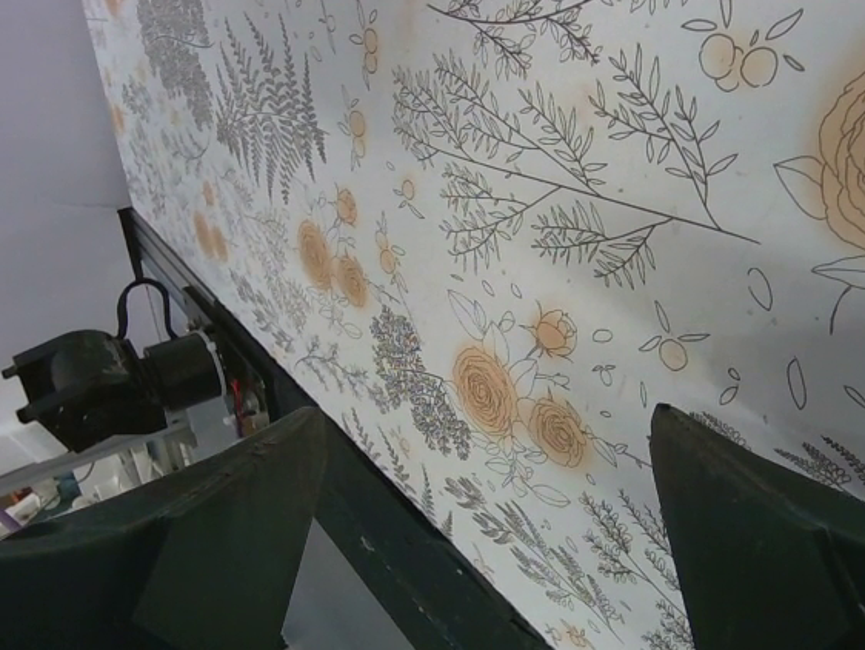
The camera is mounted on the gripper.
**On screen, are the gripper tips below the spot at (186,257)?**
Yes

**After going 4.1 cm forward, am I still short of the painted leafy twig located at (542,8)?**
Yes

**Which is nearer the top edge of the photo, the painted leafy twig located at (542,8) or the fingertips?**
The painted leafy twig located at (542,8)

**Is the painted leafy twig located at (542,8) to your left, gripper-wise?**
No

